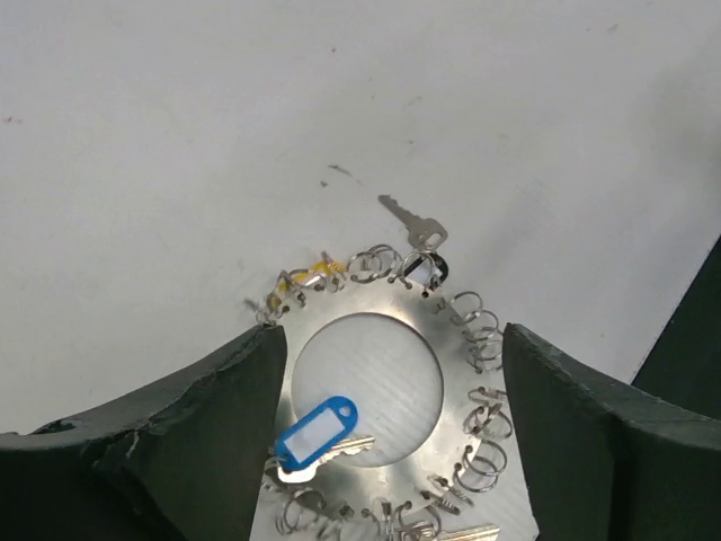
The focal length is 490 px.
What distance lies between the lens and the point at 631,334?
0.298 meters

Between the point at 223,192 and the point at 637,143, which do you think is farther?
the point at 637,143

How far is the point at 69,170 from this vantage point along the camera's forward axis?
328 millimetres

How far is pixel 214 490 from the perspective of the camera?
98mm

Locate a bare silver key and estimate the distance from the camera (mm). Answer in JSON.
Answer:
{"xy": [414, 222], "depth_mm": 324}

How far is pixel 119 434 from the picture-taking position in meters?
0.069

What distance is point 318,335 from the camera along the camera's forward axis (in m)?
0.290

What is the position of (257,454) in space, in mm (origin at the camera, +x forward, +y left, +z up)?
(126, 26, -47)

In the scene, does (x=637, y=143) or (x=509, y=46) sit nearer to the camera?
(x=637, y=143)

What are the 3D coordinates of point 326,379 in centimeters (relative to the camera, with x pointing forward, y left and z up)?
(28.0, 1.9, -6.2)

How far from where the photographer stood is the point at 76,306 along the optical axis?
291mm

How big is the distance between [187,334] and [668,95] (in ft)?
1.342

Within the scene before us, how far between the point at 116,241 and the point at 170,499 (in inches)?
10.39

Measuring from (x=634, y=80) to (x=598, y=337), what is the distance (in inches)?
9.23

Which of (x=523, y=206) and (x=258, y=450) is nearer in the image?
(x=258, y=450)

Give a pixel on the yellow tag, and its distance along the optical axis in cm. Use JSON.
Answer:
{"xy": [314, 275], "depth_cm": 30.5}

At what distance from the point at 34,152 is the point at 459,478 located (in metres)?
0.334

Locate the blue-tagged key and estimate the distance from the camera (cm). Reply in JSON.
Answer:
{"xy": [314, 435], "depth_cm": 26.7}

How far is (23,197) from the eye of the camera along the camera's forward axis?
318 mm

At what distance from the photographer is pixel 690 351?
29.5 centimetres
